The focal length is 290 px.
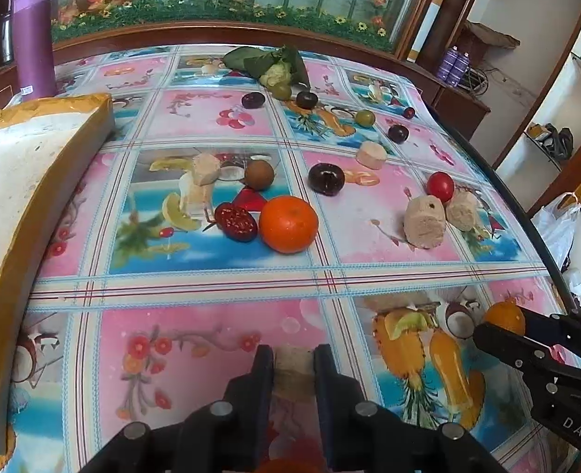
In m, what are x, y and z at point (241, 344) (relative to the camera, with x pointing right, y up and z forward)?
(-0.025, -0.054, 0.134)

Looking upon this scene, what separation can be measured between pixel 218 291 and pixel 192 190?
3.39 inches

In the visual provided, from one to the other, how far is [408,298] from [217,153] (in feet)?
0.62

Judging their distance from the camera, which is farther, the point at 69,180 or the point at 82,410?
the point at 69,180

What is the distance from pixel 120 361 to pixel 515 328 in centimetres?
22.7

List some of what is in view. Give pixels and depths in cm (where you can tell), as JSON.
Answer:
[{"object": "purple bottle", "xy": [33, 36]}, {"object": "beige corn-like chunk", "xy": [294, 371], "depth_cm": 11.6}, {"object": "kiwi", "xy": [259, 174], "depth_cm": 19.9}, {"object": "red tomato", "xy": [440, 186], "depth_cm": 25.4}]

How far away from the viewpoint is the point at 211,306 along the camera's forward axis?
0.14 m

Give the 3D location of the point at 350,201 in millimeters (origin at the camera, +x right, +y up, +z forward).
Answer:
(49, 30, 231)

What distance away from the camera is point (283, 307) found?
154 mm

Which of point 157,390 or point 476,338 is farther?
point 476,338

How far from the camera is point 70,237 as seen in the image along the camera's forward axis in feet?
0.49

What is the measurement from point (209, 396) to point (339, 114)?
0.36m

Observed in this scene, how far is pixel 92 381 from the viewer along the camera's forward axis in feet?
0.33

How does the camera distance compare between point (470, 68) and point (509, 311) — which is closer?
point (509, 311)

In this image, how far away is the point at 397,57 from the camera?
1.16 m

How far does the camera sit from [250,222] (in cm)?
17.2

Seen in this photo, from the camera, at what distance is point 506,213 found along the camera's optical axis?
1.048 feet

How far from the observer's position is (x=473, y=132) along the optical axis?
1.36 m
